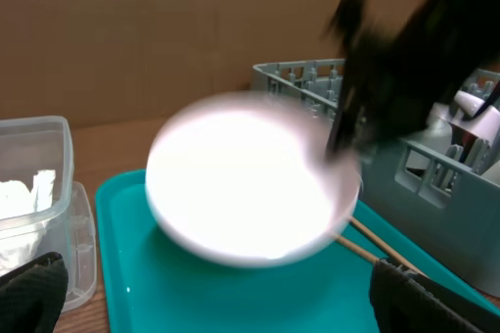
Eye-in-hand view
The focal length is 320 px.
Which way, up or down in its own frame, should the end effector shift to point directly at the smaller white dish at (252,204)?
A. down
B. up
A
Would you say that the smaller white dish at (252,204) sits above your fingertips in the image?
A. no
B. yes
B
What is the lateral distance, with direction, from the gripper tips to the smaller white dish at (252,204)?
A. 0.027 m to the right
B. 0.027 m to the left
A
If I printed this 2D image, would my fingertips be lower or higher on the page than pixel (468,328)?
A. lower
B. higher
B
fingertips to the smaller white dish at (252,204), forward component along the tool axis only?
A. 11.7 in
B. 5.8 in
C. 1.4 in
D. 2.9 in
B
